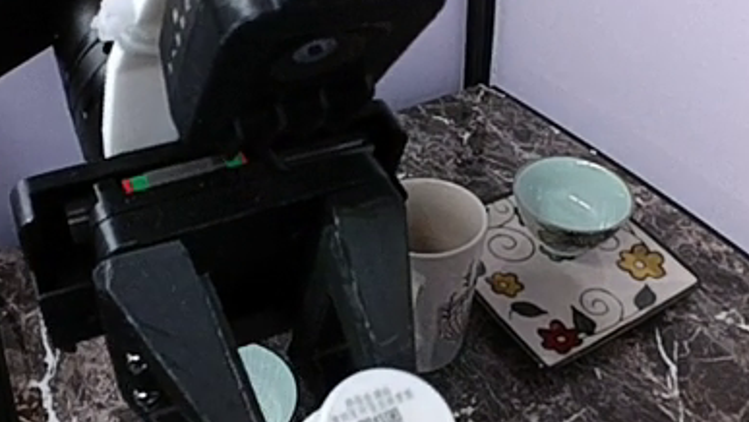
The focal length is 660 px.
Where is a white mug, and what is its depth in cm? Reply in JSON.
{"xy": [446, 217], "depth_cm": 51.1}
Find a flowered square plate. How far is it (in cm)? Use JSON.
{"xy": [562, 308], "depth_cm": 57.3}
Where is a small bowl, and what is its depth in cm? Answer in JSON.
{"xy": [575, 202], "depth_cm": 63.6}
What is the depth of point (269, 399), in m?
0.467
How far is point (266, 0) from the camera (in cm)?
7.7
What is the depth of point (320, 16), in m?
0.083
